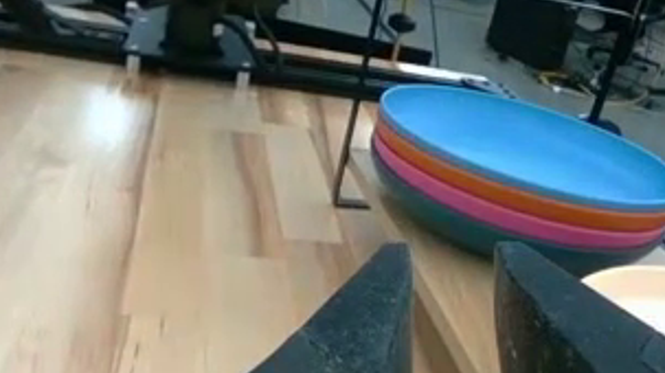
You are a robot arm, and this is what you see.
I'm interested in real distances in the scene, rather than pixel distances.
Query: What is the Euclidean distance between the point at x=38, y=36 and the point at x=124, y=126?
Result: roughly 19.4 cm
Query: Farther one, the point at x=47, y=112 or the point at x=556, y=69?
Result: The point at x=556, y=69.
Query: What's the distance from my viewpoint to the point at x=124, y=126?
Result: It's about 57.7 cm away.
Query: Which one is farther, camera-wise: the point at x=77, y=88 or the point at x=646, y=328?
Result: The point at x=77, y=88, by depth.
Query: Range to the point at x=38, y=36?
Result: Its depth is about 69.9 cm.
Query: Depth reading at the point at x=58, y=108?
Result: Looks like 57.9 cm.
